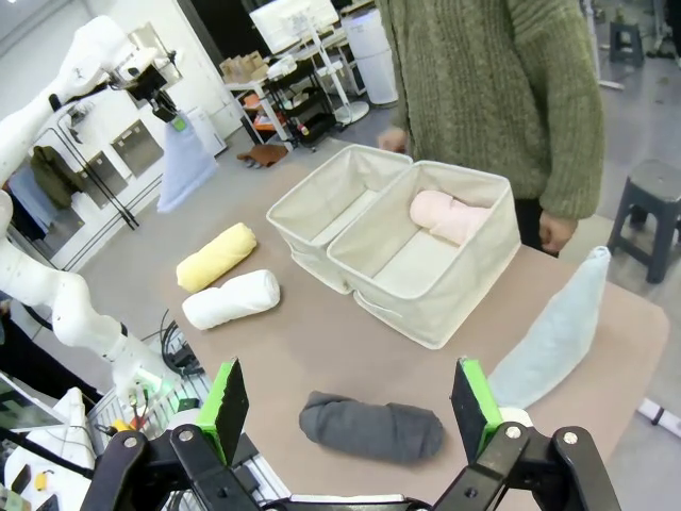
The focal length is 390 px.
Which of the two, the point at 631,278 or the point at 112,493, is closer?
the point at 112,493

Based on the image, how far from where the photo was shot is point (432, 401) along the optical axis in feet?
1.814

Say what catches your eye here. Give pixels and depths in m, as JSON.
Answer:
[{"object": "pale grey-blue cone", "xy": [552, 334], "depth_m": 0.426}, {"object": "dark grey roll", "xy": [372, 428], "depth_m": 0.485}, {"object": "pink roll", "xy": [450, 216], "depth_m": 0.685}]

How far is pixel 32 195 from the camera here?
3083 mm

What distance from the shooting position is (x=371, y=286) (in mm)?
587

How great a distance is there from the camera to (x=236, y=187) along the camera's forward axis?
11.125 feet

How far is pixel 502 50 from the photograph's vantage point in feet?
1.685

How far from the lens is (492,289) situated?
64.1 centimetres

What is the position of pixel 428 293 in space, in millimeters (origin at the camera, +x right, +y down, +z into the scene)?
(120, 39, 522)

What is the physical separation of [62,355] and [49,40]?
3.297m

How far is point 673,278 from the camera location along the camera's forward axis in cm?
129.0

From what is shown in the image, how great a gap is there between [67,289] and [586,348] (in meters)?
1.055

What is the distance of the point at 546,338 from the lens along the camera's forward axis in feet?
1.425

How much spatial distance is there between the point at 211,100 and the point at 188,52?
672mm

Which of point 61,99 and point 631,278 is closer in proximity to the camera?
point 61,99

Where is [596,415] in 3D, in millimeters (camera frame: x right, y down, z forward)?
(358, 211, 428)

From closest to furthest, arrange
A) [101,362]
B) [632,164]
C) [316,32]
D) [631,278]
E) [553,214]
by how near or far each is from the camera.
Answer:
[553,214]
[631,278]
[632,164]
[101,362]
[316,32]

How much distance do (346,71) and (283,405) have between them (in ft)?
11.562
